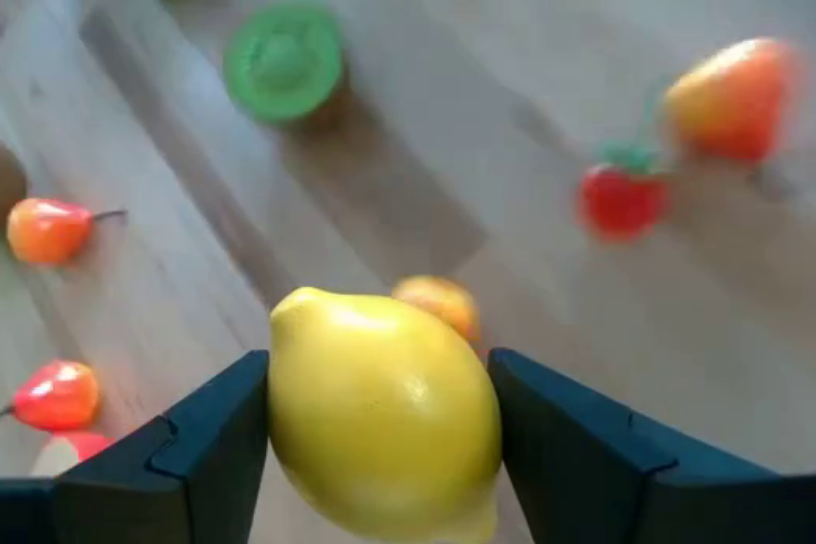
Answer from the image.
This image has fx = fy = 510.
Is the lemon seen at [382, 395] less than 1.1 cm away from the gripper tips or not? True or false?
False
